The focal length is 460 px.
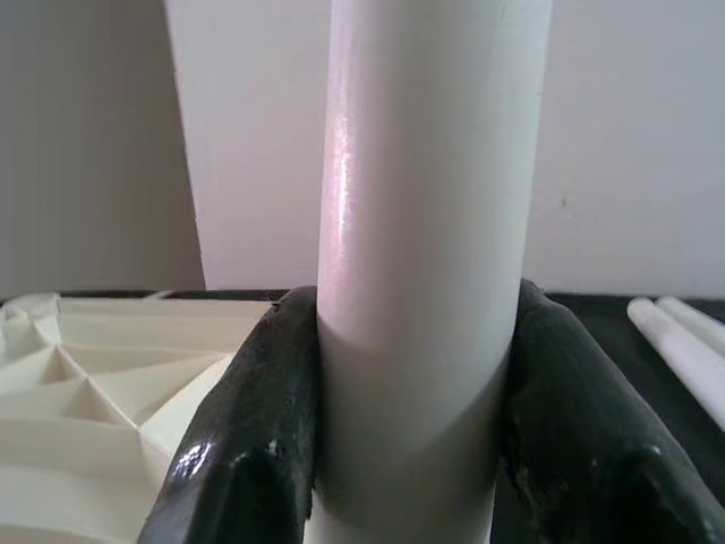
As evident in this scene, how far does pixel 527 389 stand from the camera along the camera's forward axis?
0.07 meters

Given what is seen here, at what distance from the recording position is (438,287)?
6.4 centimetres

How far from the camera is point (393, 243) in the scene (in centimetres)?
6.4

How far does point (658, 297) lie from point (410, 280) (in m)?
0.49

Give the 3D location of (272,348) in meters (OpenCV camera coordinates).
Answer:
(-0.013, 0.012, 0.068)

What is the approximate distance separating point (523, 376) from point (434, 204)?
2.9 centimetres

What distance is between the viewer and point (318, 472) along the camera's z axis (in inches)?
2.96

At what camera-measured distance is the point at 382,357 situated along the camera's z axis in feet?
0.22

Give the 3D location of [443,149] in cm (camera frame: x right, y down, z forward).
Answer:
(1.1, -1.6, 6.2)

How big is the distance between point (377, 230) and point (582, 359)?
0.109 ft

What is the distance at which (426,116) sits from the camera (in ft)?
0.20

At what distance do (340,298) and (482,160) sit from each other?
0.03 m

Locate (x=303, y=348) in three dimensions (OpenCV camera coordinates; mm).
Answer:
(-9, 13, 70)

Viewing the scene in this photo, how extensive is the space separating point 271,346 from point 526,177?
0.147ft

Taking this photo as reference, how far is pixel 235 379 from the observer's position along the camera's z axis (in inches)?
2.50

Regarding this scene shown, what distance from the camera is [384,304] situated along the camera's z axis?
0.214 ft

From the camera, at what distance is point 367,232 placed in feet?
0.21

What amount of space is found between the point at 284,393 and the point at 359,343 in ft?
0.04
